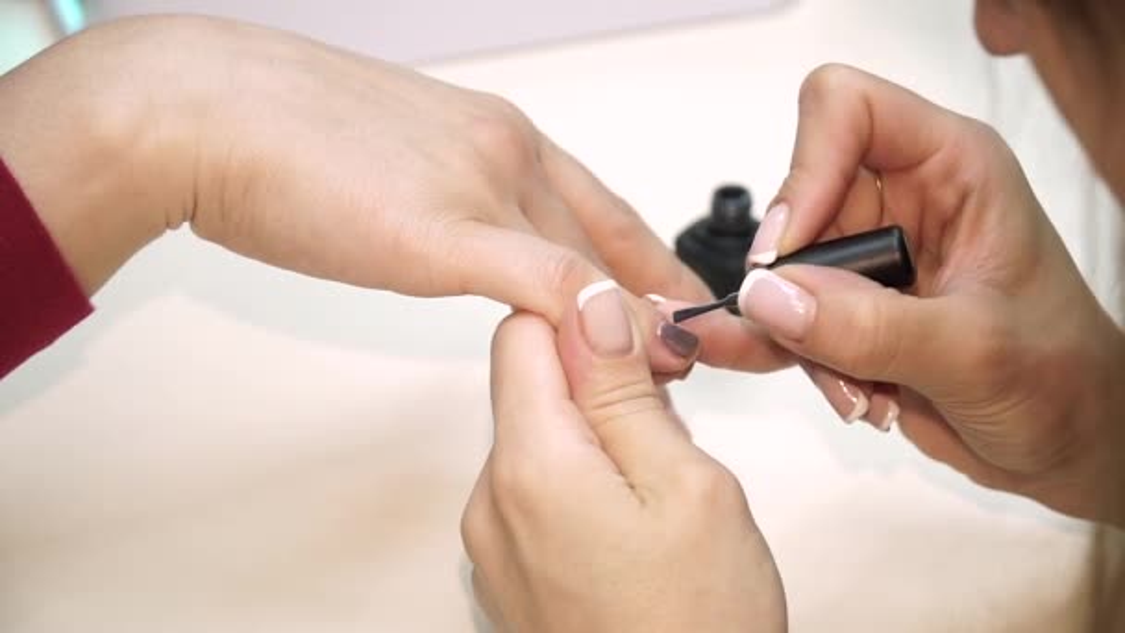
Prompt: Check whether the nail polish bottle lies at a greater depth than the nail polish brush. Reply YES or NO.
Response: YES

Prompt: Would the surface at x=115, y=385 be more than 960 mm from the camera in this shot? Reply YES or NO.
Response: NO

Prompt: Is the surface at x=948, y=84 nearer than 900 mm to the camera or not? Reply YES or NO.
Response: YES

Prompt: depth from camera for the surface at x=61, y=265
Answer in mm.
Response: Somewhere near 377 mm.

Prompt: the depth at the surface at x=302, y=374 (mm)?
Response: Its depth is about 477 mm.

